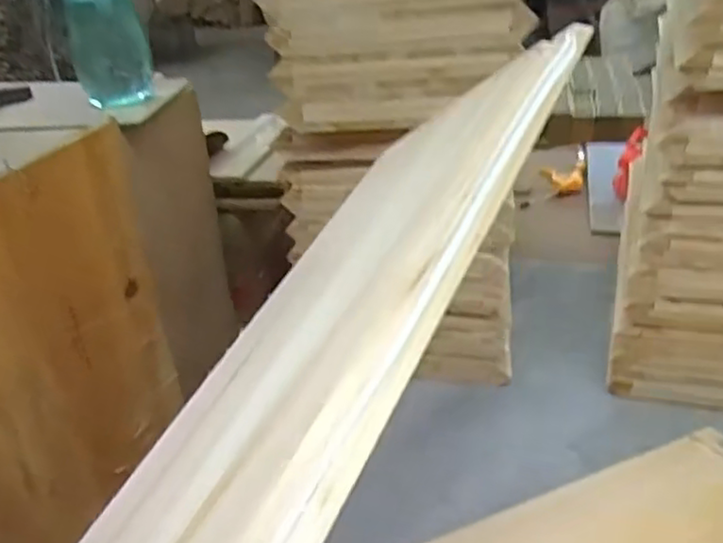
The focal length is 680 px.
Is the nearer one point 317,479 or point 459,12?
point 317,479

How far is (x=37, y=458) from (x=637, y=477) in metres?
0.525

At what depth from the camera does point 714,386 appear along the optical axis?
0.751 metres

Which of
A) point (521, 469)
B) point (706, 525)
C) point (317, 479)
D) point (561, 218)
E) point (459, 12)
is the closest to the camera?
point (317, 479)

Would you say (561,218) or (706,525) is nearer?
(706,525)

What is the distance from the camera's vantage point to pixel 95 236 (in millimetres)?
610

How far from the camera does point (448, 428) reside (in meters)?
0.748

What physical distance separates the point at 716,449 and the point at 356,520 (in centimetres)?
34.0

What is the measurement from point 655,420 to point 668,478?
167 millimetres

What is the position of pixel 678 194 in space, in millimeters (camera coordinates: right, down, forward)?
(295, -72, 657)

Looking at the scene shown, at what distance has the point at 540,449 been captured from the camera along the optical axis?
0.736m

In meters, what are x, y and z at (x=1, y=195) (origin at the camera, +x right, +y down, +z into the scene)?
(-0.276, -0.058, 0.503)

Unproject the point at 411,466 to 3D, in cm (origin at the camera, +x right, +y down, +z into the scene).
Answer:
(5.0, 19.9, 69.4)

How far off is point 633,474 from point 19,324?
543 millimetres

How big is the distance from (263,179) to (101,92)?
0.235m

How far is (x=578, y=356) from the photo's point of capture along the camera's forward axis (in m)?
0.866

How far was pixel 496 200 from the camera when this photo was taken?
33.8cm

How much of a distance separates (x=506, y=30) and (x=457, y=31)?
44 mm

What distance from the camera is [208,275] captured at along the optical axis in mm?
814

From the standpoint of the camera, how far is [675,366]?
2.466 feet

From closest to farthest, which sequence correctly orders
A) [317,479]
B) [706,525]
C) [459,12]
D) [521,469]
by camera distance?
[317,479] < [706,525] < [459,12] < [521,469]

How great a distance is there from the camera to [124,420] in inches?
26.30

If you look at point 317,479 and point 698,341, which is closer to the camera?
point 317,479
